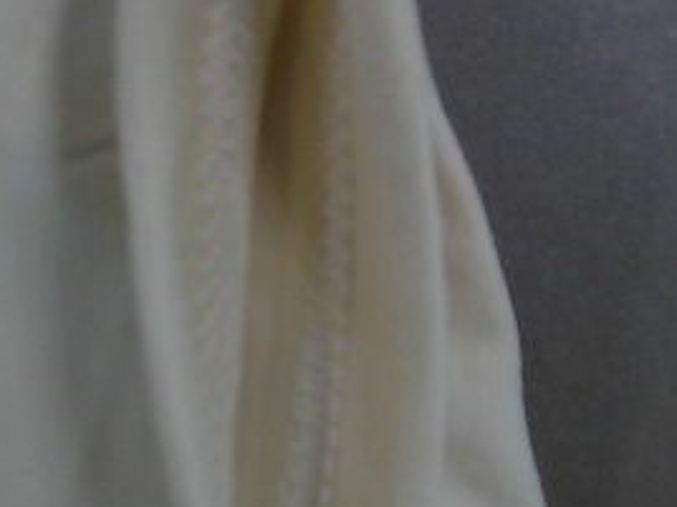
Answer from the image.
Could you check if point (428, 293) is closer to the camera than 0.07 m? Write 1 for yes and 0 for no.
0
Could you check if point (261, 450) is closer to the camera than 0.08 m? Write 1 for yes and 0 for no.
0
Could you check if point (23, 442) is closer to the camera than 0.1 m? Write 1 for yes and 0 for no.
0
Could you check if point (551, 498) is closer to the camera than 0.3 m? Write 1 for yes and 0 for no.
1
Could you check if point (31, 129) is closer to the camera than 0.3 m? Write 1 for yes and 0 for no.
1
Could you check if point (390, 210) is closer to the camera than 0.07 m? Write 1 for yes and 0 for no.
0
